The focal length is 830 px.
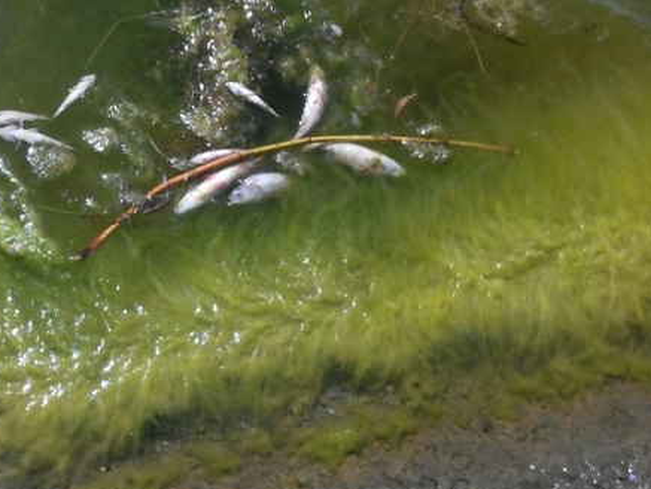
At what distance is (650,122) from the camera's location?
292cm

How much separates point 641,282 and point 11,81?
214cm

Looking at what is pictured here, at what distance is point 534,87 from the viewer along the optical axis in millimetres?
2883

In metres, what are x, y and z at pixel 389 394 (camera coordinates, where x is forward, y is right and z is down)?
(2.57, 0.20, 0.47)

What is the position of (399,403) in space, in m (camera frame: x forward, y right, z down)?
(2.57, 0.23, 0.49)

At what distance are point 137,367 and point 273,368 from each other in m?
0.41

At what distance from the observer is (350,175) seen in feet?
8.85

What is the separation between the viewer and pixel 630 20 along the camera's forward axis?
2994 millimetres

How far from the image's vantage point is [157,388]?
96.5 inches

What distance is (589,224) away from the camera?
278 cm

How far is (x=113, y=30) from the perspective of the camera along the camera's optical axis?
8.80 feet

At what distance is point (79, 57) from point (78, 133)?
26 centimetres

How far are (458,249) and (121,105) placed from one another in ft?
3.87

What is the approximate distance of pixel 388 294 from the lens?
262cm

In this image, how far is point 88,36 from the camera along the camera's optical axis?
267 centimetres

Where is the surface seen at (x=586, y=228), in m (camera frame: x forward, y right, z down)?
(2.78, 0.86, -0.05)

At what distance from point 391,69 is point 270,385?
1.13 meters

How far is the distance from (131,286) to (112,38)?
823 millimetres
